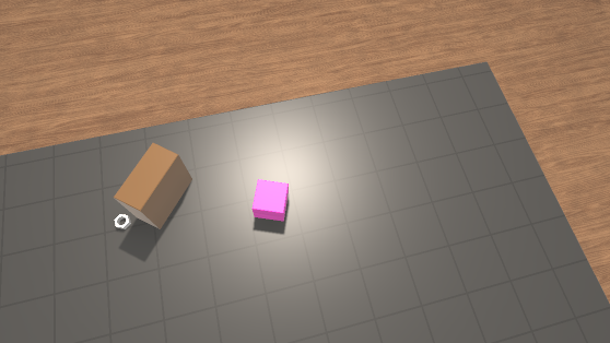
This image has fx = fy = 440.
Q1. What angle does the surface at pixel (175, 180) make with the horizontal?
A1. 90°

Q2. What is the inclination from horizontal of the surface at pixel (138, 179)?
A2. 0°

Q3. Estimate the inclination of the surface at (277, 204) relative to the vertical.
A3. 90°

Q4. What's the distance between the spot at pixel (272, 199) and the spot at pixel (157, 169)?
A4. 14 cm

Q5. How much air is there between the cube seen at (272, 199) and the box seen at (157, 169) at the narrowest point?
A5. 9 cm

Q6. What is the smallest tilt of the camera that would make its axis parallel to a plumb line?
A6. 22°

